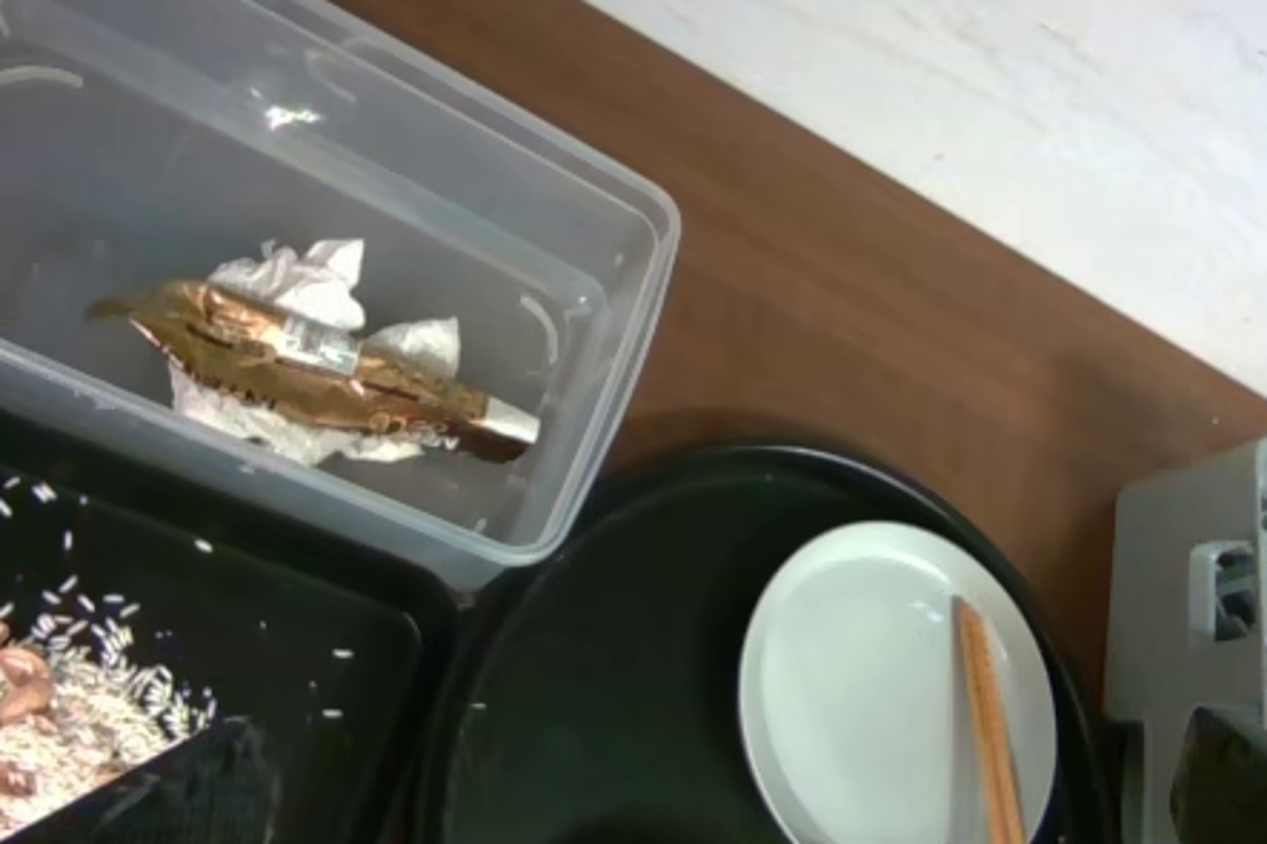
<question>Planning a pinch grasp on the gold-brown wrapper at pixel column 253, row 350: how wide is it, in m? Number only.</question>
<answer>0.040</answer>
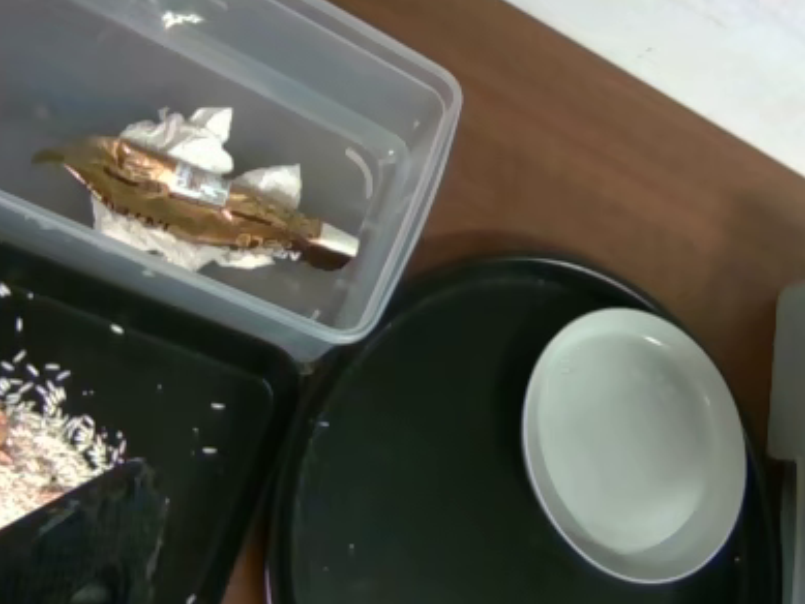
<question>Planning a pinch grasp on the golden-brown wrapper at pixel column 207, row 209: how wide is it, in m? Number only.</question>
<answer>0.039</answer>
